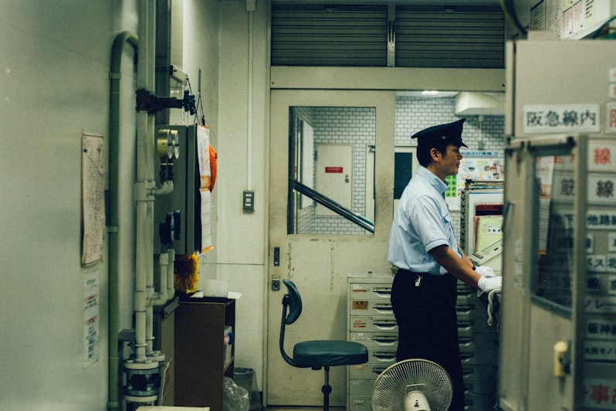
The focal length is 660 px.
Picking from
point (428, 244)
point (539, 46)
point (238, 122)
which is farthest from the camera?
point (238, 122)

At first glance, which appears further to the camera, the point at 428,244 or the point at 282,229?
the point at 282,229

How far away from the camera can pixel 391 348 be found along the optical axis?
424cm

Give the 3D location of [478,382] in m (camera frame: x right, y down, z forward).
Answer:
(1.07, 1.11, 4.09)

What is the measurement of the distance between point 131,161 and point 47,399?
42.4 inches

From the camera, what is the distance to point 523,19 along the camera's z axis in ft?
13.8

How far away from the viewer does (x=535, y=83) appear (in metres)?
1.73

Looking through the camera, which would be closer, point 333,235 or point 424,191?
point 424,191

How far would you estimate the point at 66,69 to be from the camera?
6.91 ft

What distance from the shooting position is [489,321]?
3.52 m

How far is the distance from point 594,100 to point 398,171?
3.29m

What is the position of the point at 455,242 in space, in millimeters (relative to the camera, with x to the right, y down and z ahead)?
(801, 204, 3581)

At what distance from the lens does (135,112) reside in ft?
9.17

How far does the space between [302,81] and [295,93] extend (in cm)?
10

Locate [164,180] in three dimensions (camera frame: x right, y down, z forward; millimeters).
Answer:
(-584, -102, 2668)

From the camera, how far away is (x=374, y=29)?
4.68 meters

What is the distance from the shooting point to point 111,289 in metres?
2.53

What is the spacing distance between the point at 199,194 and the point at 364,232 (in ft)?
6.48

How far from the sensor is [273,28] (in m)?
4.68

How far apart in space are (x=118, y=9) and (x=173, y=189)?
749mm

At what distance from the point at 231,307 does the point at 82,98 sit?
1.63 meters

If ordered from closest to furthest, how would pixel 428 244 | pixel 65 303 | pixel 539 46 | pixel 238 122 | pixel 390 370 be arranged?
pixel 539 46
pixel 65 303
pixel 390 370
pixel 428 244
pixel 238 122
